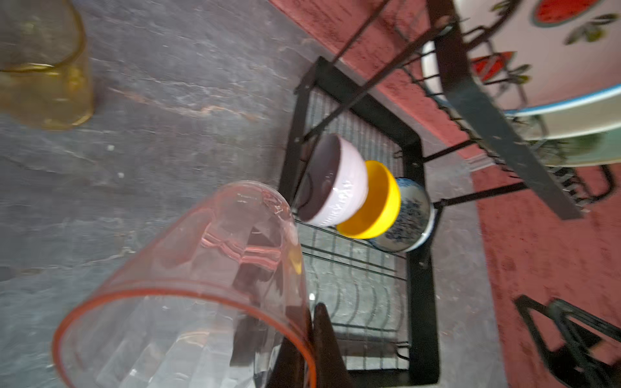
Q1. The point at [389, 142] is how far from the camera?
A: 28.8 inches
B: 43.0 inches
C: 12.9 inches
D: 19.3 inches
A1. D

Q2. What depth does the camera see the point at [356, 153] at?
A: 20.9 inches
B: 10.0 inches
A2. B

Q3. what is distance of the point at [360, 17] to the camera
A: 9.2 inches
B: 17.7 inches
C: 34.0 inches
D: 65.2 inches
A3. B

